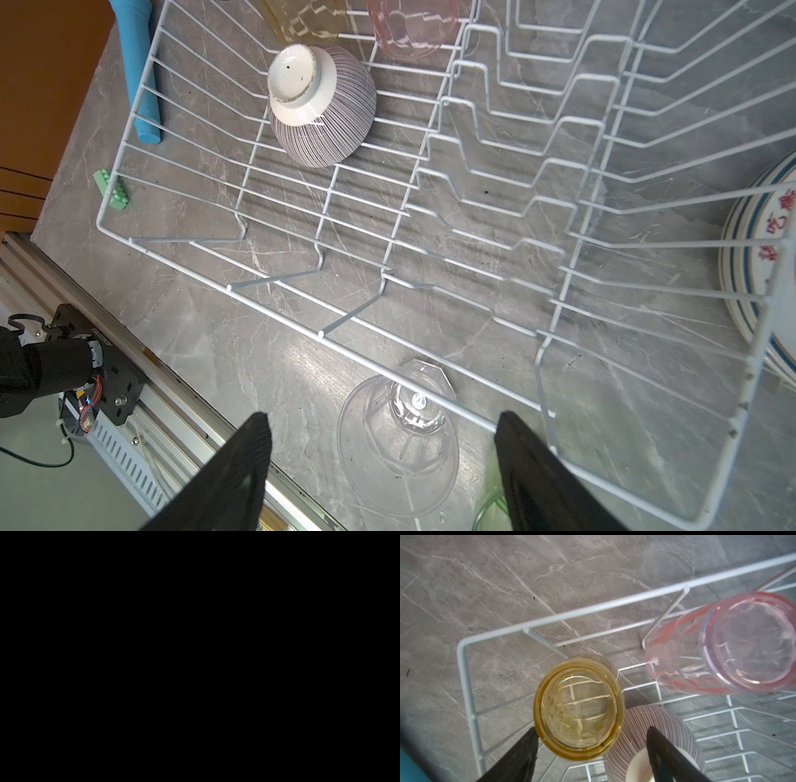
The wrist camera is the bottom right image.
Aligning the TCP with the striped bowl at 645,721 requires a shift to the right.
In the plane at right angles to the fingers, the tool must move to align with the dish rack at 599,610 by 0.6 centimetres to the right and 7.2 centimetres up.
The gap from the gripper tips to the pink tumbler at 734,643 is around 10.8 centimetres.
